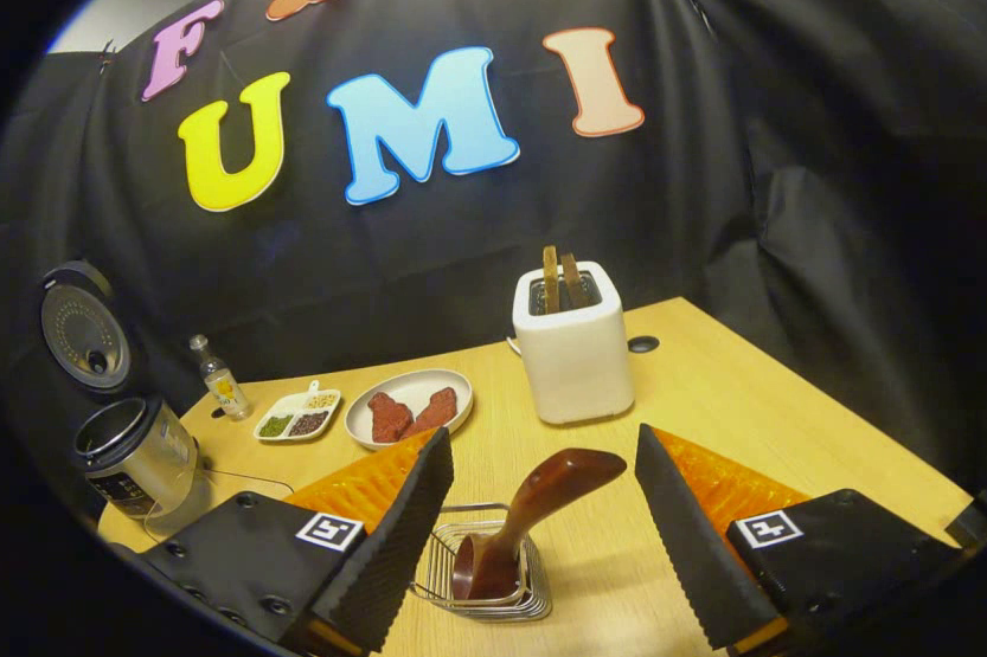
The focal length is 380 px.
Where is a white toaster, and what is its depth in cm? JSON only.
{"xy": [571, 346], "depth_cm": 38.1}
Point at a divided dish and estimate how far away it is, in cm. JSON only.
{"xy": [293, 419], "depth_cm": 49.0}
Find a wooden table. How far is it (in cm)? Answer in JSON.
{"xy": [789, 423], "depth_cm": 31.1}
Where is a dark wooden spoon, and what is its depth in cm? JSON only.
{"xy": [542, 504], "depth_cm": 13.2}
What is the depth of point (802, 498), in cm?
7.1
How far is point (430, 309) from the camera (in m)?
0.744
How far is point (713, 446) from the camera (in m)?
0.322
